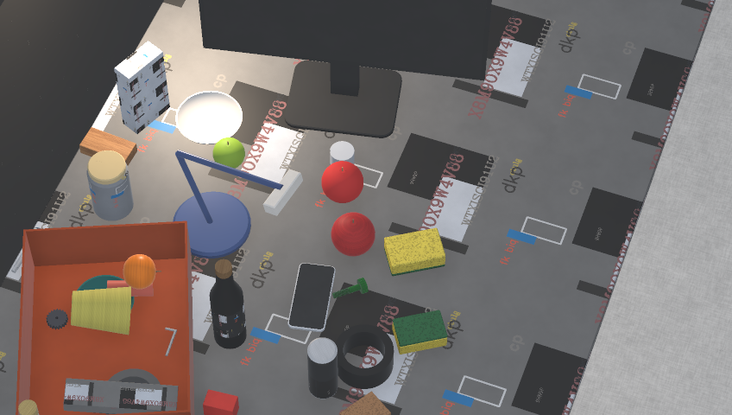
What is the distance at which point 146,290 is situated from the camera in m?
3.512

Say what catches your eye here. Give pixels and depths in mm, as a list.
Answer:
- sponge (414, 252): 3584 mm
- box (142, 87): 3698 mm

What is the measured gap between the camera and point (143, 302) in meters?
3.556

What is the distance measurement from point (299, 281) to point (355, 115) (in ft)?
1.328

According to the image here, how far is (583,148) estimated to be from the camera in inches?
148.41

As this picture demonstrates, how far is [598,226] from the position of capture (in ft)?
12.014

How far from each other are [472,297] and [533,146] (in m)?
0.377

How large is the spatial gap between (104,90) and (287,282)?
3.244 ft

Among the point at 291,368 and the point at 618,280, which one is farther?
the point at 618,280

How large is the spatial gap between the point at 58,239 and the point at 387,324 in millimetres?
629

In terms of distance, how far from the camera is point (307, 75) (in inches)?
151.91

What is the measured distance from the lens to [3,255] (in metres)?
4.073

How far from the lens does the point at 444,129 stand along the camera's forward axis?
3.795 meters

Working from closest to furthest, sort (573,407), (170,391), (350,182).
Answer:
(170,391) → (350,182) → (573,407)

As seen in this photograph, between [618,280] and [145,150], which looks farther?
[618,280]

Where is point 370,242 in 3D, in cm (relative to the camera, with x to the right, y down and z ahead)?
(0.9, 6.6, 358.3)

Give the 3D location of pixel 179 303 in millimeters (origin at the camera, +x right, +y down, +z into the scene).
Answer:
(-346, 179, 3555)

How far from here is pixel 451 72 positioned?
12.161ft
